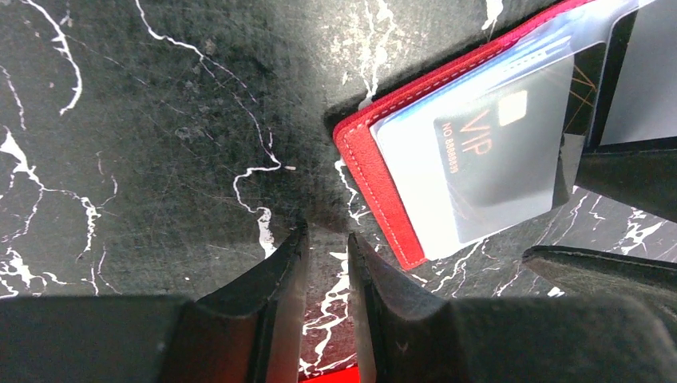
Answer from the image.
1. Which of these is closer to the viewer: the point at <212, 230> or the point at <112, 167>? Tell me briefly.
The point at <112, 167>, it seems.
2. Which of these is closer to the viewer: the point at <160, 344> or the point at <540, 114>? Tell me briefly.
The point at <160, 344>, it seems.
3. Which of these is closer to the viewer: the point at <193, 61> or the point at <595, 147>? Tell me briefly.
The point at <193, 61>, it seems.
